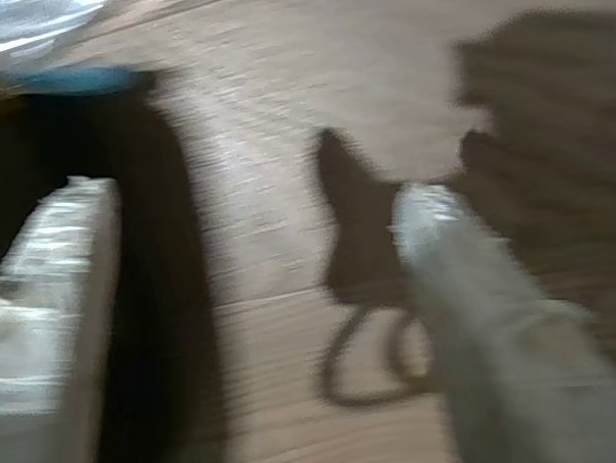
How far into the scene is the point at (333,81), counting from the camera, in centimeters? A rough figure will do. 29
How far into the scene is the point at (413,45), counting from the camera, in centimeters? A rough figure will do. 29
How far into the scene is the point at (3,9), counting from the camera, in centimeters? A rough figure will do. 28
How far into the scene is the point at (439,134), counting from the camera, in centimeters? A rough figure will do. 29
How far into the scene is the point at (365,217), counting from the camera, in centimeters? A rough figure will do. 30
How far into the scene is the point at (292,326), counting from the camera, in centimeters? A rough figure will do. 31
